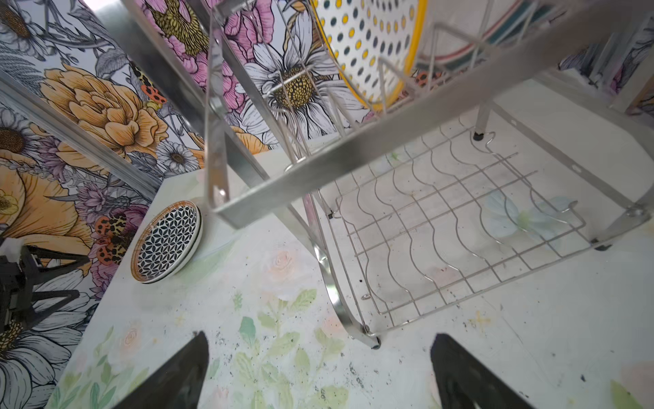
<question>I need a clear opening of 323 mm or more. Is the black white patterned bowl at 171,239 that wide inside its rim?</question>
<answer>no</answer>
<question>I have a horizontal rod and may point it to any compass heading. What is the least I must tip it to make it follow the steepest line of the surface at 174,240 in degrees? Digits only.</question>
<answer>1</answer>
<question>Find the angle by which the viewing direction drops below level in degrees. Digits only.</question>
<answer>50</answer>
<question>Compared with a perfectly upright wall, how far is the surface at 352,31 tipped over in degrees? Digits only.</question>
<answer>44</answer>
